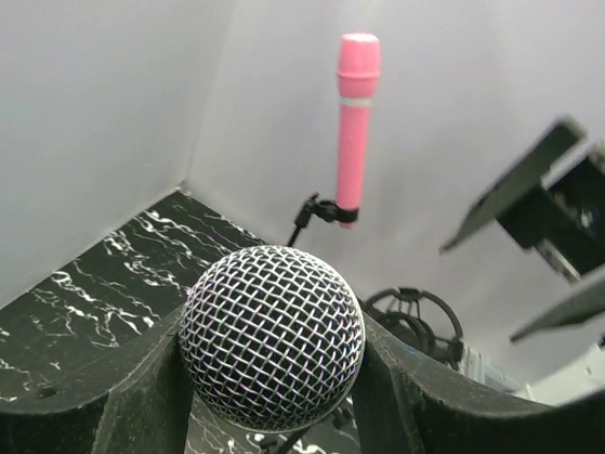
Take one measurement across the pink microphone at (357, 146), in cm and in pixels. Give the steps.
Actual span ~ 22.1 cm
Edge pixels: (356, 218), (359, 34)
Span in the image = sqrt((359 - 356)**2 + (218 - 34)**2) = 184 px
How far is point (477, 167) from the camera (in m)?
0.750
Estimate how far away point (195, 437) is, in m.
0.047
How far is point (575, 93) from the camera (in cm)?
63.6
